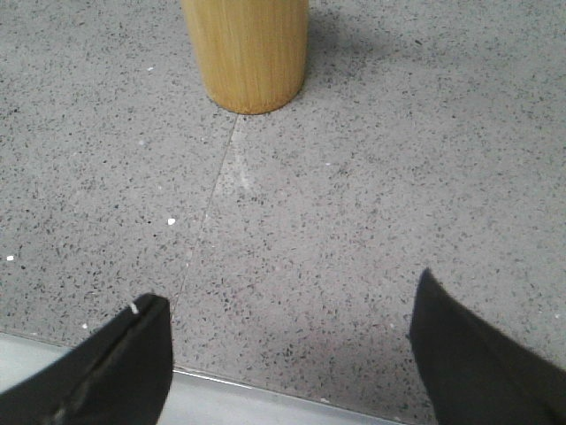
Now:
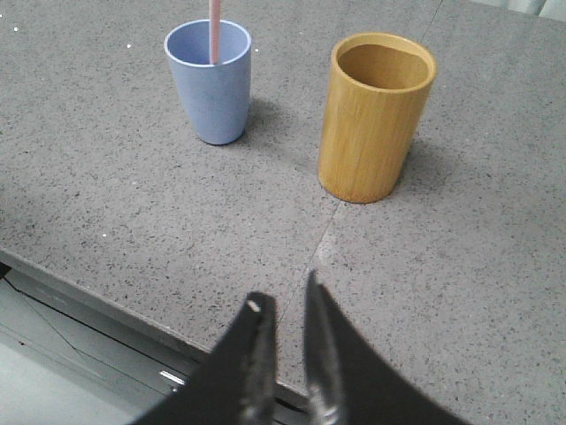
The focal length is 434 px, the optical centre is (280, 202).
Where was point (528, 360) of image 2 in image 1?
[486, 269]
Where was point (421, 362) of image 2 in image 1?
[360, 301]
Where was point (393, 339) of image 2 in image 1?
[324, 280]
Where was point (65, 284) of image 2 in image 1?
out of view
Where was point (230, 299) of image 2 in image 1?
[111, 278]
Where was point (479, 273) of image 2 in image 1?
[418, 172]
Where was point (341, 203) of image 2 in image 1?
[239, 117]
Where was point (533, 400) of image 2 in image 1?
[497, 316]
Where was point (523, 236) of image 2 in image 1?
[466, 113]
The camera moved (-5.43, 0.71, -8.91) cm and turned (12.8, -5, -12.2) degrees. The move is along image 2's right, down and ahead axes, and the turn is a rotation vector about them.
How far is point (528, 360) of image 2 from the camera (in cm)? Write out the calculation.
Match in image 1: (486, 269)
Lens distortion: small
Without the rotation = (486, 269) rotated by (-12.8, 5, 12.2) degrees = (520, 432)
Disparity in y = 432 - 360 = 72 px
Pixels from centre = 432 - 202 = 230 px
Depth = (focal length · move down - pixels from centre · move ahead) / disparity = (434 · 0.71 - 230 · (-8.91)) / 72 = (308.14 - (-2049.3)) / 72 = 2357.44 / 72 = 32.7 cm
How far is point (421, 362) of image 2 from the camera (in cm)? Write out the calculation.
Match in image 1: (360, 301)
Lens distortion: small
Without the rotation = (360, 301) rotated by (-12.8, 5, 12.2) degrees = (372, 434)
Disparity in y = 434 - 362 = 72 px
Pixels from centre = 434 - 202 = 232 px
Depth = (focal length · move down - pixels from centre · move ahead) / disparity = (434 · 0.71 - 232 · (-8.91)) / 72 = (308.14 - (-2067.12)) / 72 = 2375.26 / 72 = 33.0 cm
